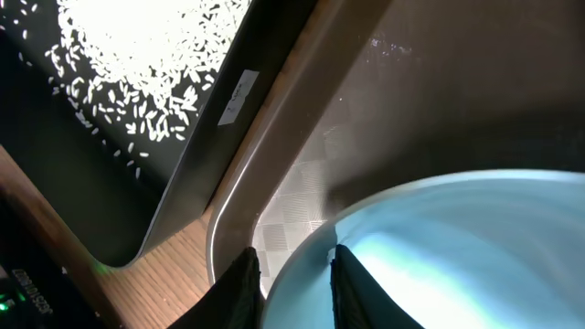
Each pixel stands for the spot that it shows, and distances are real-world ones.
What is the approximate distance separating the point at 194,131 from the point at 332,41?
0.186ft

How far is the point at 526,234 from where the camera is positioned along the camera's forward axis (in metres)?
0.089

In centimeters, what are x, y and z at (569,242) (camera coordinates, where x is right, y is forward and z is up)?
(8.1, 8.5, -2.3)

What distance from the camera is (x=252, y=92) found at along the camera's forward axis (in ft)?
0.370

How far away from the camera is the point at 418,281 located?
109 millimetres

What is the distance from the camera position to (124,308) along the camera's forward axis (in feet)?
0.643

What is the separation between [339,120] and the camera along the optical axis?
112 millimetres

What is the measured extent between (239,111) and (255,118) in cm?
1.5

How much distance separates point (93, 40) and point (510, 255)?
0.730ft

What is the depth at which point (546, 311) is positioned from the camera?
0.093 meters

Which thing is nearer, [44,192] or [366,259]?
[366,259]

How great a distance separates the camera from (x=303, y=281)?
3.81 inches

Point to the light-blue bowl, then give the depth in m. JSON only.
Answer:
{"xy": [439, 247], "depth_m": 0.101}

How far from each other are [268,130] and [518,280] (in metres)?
0.098

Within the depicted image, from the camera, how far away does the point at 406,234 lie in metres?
0.103

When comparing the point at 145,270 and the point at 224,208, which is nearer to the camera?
the point at 224,208

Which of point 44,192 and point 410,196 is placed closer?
point 410,196

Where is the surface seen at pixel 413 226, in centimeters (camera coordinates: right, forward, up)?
(4.2, 10.1, -2.1)
